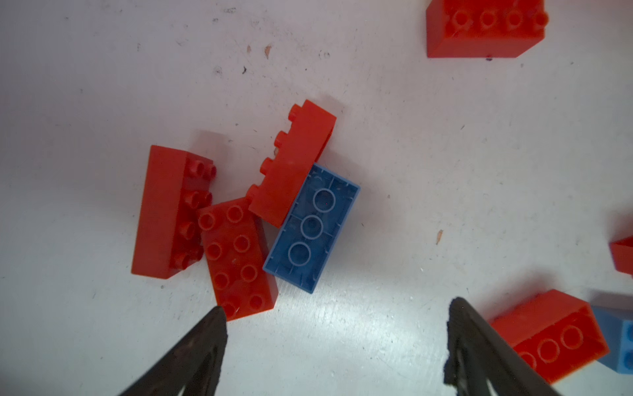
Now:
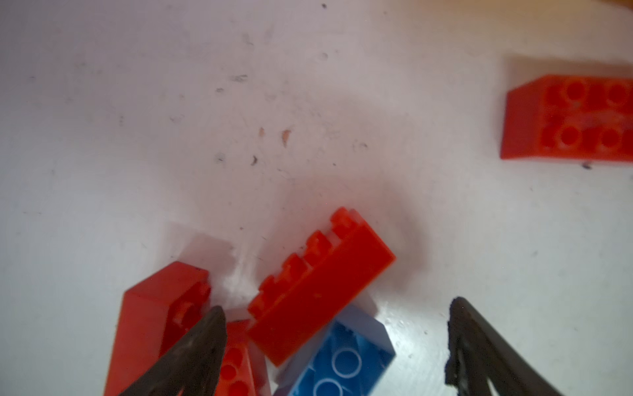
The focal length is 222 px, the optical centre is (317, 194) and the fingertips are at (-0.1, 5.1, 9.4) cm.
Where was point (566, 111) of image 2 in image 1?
[457, 3]
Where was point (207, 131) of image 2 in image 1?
[207, 51]
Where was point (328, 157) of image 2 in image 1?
[301, 64]
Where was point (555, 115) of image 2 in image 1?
[450, 6]
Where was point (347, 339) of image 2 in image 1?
[322, 180]
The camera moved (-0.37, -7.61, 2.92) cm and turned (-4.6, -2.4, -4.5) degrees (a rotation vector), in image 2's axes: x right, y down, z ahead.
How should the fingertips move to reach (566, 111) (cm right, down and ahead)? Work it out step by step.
Match in image 1: (457, 3)
Lens distortion: small, but non-square pixels can throw off triangulation
Estimated depth ≈ 9.1 cm
Right of the camera ≈ 10.3 cm
Down from the camera ≈ -3.2 cm
From the fingertips = (right, down, depth) - fingertips = (10.3, -3.2, 9.1) - (-0.1, 5.1, 9.4) = (10.4, -8.3, -0.3) cm
If I closed now, would that point be between the fingertips? no
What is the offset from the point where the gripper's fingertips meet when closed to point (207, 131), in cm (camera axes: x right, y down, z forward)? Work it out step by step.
Match in image 1: (207, 51)
Lens distortion: small
Without the rotation = (207, 51) rotated by (4.6, 2.4, 4.5) degrees = (225, 19)
Parallax in y = 19 - 131 = -112 px
Pixels from centre = 19 - 194 = -175 px
Depth = (focal length × move down - pixels from centre × move ahead) / parallax = (222 × (-7.61) - (-175) × 2.92) / (-112) = (-1689.42 - (-511)) / (-112) = -1178.42 / (-112) = 10.5 cm
Right of the camera ≈ -5.2 cm
Down from the camera ≈ -2.8 cm
From the fingertips = (right, down, depth) - fingertips = (-5.2, -2.8, 10.5) - (-0.1, 5.1, 9.4) = (-5.1, -7.9, 1.1) cm
If I closed now, would that point be between the fingertips? no
